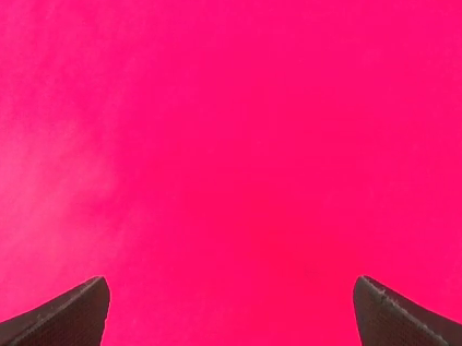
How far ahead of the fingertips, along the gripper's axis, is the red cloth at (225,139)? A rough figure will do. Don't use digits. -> seventeen centimetres
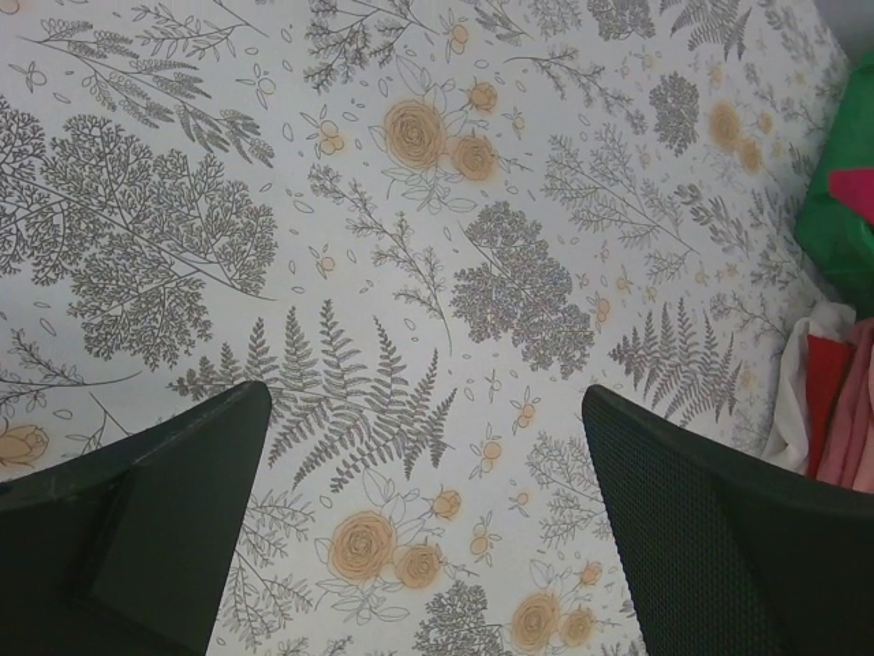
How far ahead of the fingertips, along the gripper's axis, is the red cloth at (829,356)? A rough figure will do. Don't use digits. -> nineteen centimetres
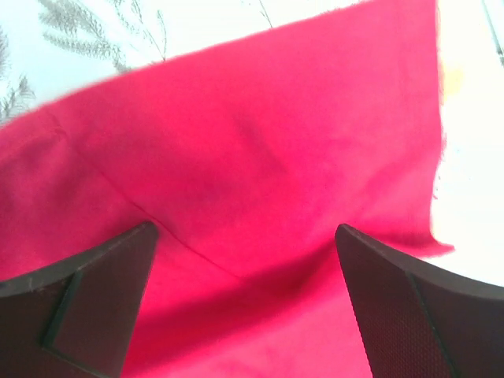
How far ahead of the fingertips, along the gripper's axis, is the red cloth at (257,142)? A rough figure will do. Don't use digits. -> three centimetres
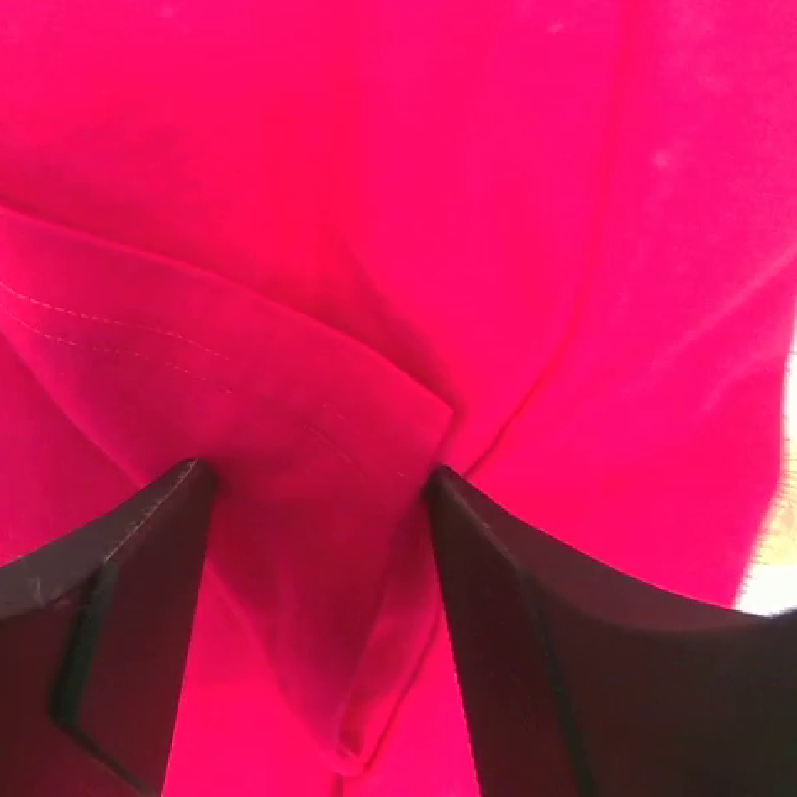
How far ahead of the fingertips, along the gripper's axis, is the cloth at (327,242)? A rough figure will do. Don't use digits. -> three centimetres
